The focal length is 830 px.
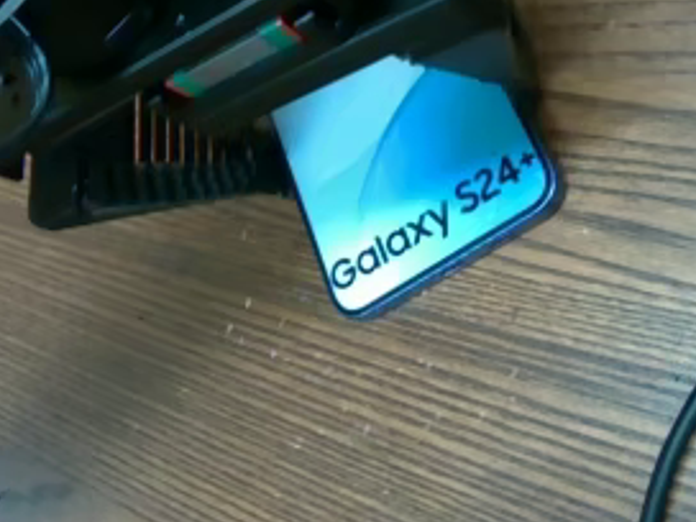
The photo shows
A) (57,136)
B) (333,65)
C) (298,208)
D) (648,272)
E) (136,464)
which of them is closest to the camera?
(333,65)

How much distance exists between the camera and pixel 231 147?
24.9cm

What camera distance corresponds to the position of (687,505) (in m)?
0.187

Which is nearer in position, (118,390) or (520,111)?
(520,111)

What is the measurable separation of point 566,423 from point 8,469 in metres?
0.223

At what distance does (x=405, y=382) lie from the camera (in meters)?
0.235

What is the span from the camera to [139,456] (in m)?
0.289

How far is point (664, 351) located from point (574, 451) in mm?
33

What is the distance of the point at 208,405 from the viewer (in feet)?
0.902

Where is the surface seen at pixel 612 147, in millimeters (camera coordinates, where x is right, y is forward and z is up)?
(69, 210, 30)

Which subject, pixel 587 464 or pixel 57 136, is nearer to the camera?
pixel 57 136

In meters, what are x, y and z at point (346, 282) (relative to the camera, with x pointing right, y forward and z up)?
(0.000, 0.239, -0.006)

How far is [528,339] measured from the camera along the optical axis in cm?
21.5

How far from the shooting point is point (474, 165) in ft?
0.730

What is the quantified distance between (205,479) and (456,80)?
0.485 ft

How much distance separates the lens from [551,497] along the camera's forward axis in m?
0.205

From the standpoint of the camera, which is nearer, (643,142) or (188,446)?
(643,142)

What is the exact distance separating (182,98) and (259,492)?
137 mm

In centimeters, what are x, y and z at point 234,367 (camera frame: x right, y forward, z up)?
(-3.6, 27.1, -3.4)

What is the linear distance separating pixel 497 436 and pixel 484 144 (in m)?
0.078

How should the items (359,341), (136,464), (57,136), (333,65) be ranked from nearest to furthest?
(333,65), (57,136), (359,341), (136,464)

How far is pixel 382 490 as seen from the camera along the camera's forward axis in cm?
23.3

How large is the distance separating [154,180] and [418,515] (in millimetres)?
114
